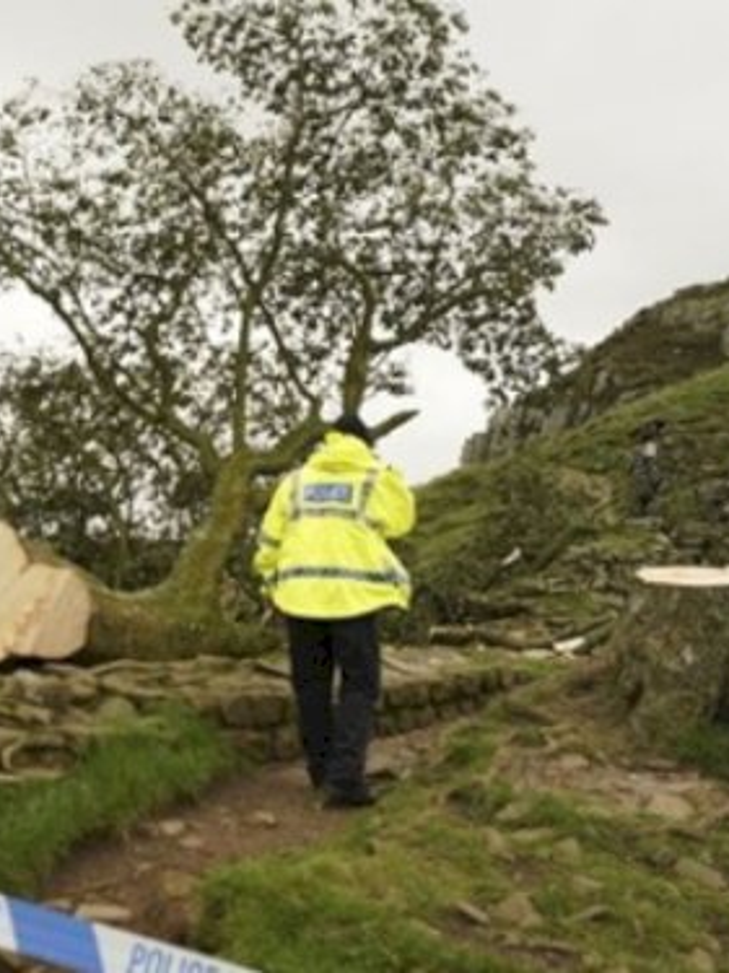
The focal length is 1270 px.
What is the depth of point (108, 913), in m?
6.438
